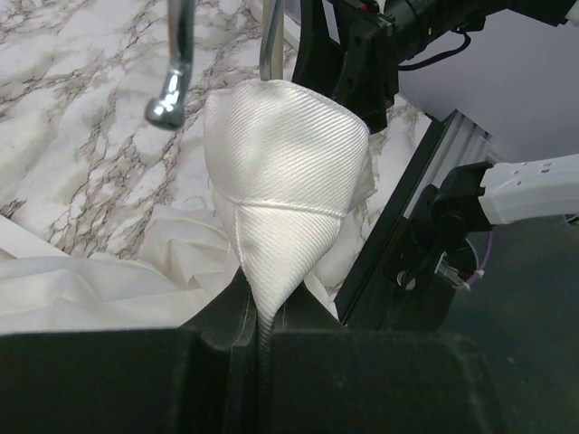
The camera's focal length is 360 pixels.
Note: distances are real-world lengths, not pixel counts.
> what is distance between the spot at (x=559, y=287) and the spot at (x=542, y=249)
roughly 7.1 centimeters
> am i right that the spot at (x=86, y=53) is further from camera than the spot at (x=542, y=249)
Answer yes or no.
no
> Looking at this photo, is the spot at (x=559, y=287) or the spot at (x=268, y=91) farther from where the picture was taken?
the spot at (x=559, y=287)
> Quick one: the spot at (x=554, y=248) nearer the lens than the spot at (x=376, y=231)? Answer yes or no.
no
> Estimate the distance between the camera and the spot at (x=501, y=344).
roughly 52.6 centimeters
